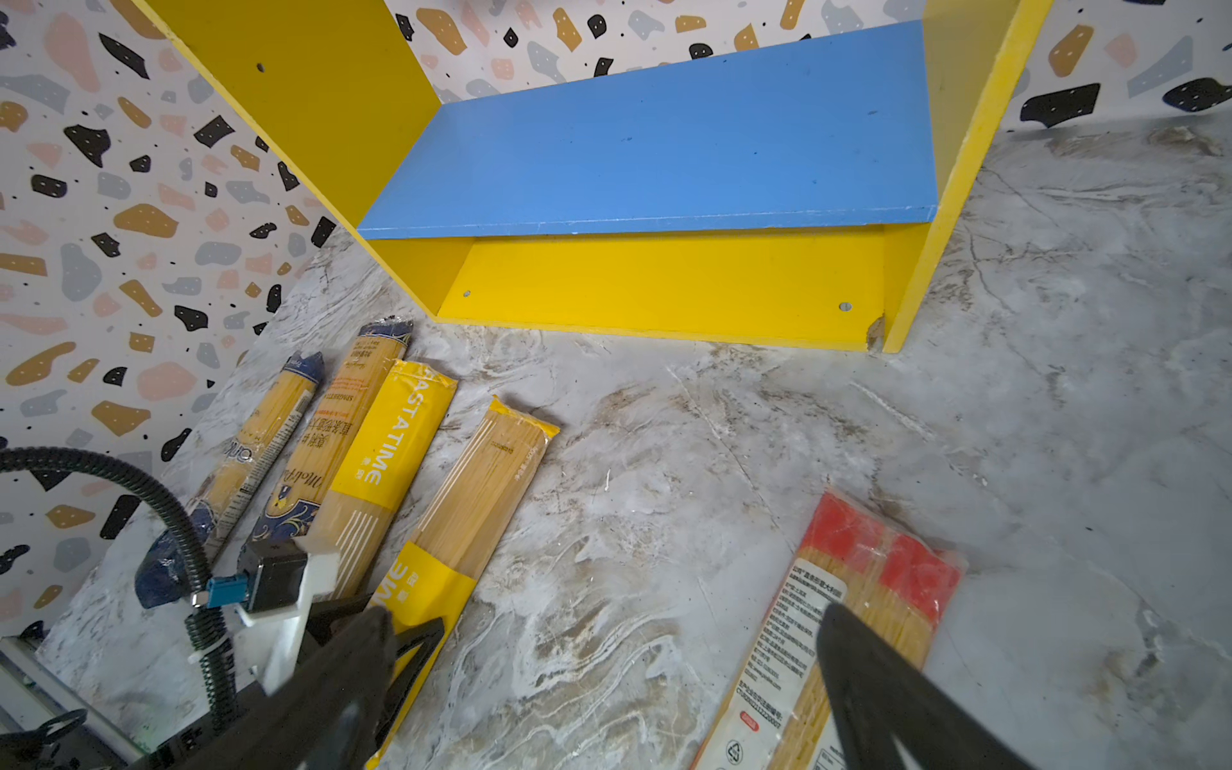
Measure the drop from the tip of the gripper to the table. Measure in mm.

I'd estimate 251 millimeters.

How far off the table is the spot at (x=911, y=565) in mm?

It's 31 millimeters up.

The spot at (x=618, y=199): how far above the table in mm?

It's 143 millimeters up.

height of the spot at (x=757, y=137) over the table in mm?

Its height is 143 millimeters.

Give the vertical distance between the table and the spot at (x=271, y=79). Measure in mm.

Its height is 262 millimeters.

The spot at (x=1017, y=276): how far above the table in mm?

Its height is 0 millimeters.

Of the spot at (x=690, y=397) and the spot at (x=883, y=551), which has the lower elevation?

It's the spot at (x=690, y=397).

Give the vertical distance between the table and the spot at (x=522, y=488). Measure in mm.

Its height is 16 millimeters.

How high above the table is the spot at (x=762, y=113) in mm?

It's 143 millimeters up.

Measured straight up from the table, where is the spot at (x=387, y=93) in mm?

Its height is 194 millimeters.

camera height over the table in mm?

The camera is at 353 millimeters.

